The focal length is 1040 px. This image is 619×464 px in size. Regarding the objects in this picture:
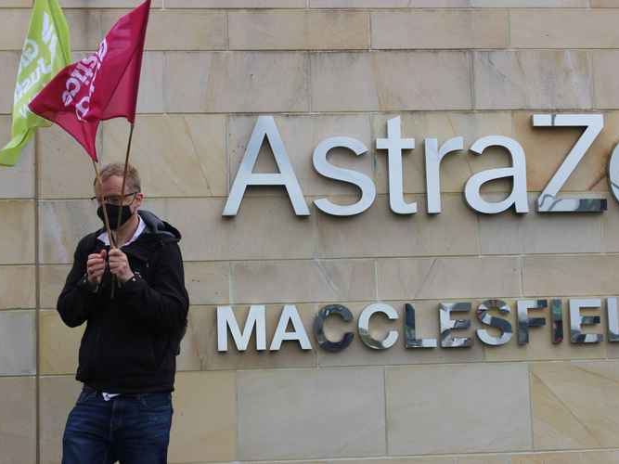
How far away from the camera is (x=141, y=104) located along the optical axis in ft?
19.8

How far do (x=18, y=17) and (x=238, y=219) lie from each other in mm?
1736

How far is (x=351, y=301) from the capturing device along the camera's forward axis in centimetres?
605

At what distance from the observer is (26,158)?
596cm

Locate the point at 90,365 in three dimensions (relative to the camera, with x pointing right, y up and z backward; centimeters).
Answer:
(-94, -57, -444)

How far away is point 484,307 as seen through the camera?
6.08 meters

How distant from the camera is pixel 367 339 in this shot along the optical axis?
599cm

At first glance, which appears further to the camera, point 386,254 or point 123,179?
point 386,254

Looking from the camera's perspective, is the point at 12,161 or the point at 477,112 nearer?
the point at 12,161

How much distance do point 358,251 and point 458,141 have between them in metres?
0.88

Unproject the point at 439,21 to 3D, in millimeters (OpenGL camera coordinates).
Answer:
(782, 1265, -6242)

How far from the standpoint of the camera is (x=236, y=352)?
19.5 feet

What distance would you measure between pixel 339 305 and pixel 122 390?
1880 mm

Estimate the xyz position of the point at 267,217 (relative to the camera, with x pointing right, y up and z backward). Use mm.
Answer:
(-243, 84, -6028)

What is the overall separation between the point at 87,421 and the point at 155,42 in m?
2.53

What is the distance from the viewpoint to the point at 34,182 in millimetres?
5947

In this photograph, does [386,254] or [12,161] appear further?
[386,254]

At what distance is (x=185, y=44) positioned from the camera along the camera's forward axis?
20.0 ft

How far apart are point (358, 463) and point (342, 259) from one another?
1.18 m

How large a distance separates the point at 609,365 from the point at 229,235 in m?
2.37

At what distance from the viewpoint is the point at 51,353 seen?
5.87m
